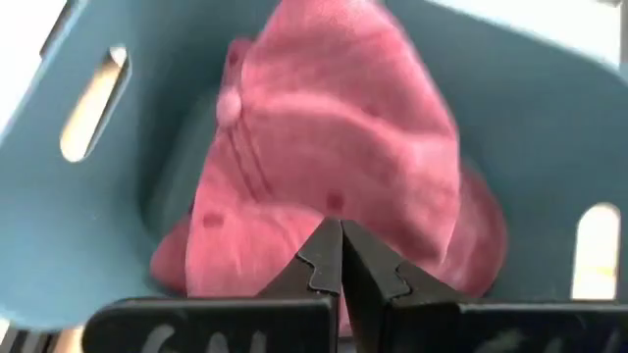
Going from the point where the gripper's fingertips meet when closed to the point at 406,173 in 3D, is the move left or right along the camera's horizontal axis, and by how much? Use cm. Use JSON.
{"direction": "right", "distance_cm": 3.1}

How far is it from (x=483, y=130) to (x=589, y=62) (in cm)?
6.5

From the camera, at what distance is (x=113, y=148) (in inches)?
6.99

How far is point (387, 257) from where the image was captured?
0.075m

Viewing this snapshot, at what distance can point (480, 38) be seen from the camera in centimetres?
16.2

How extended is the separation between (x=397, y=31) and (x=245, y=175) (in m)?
0.101

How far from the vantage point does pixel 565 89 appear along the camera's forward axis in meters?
0.168

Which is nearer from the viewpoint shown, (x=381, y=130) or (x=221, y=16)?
(x=381, y=130)

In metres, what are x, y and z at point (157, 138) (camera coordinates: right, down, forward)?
(-0.108, -0.028, 0.215)

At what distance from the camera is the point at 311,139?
0.156m

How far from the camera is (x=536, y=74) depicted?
168 mm

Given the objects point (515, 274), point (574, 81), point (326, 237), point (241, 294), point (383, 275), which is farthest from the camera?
point (515, 274)

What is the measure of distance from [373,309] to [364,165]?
9.4cm

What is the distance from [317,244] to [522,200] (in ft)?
0.631

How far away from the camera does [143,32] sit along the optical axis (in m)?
0.164

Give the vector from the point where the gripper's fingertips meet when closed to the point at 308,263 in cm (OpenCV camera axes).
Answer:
(-1.2, 0.0, -3.8)

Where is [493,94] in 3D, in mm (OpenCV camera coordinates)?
(104, -50, 186)

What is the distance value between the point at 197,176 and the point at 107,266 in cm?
9.0

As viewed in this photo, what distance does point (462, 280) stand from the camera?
0.656 feet

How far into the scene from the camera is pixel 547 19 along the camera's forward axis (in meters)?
0.334

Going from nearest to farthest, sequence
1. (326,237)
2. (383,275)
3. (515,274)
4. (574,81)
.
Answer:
(383,275) < (326,237) < (574,81) < (515,274)

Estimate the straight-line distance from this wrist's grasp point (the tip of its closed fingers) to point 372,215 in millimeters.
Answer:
47

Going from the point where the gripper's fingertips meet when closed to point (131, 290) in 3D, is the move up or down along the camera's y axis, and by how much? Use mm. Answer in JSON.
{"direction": "down", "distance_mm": 37}

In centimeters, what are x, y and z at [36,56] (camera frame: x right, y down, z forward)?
(-22.1, -9.7, 24.9)

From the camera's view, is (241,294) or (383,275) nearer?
(383,275)

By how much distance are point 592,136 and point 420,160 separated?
0.107m

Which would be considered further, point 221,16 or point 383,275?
point 221,16
